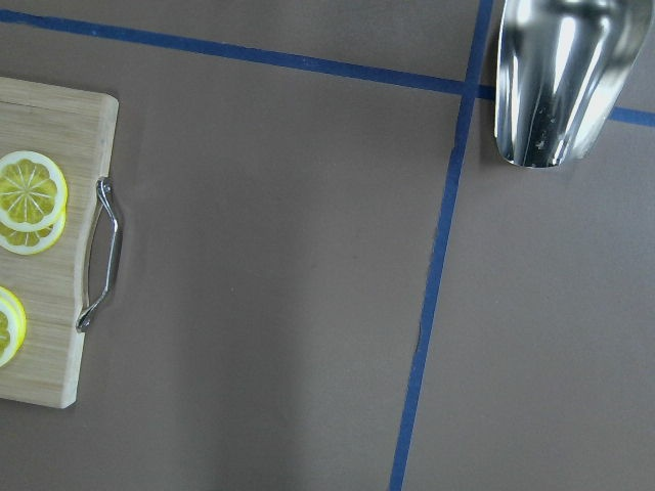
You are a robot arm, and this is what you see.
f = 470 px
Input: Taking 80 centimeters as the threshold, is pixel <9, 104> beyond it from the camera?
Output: no
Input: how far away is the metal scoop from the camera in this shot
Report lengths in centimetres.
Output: The distance between the lens and the metal scoop is 33.0 centimeters.
